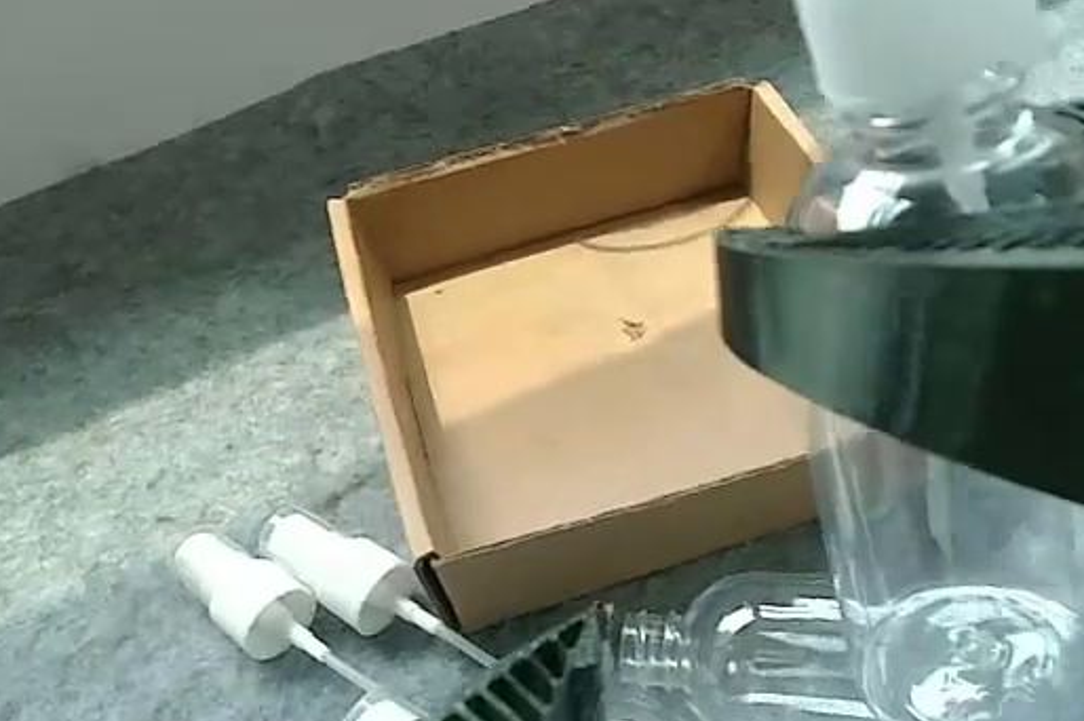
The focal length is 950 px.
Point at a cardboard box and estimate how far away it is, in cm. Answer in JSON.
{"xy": [557, 167], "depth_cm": 33.2}
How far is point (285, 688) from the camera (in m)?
0.259
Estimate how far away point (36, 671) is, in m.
0.268
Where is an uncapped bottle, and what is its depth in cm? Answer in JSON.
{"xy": [768, 658], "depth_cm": 25.3}
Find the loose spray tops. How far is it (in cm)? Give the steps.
Pixel: (241, 595)
Opposite edges: (243, 650), (302, 585)
Size in pixels = √((302 − 243)² + (650 − 585)²) = 88 px
True size ≈ 2.3 cm
Distance from the camera = focal length × true size ÷ size in pixels = 950 × 2.3 ÷ 88 = 24.8 cm
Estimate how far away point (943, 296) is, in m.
0.082
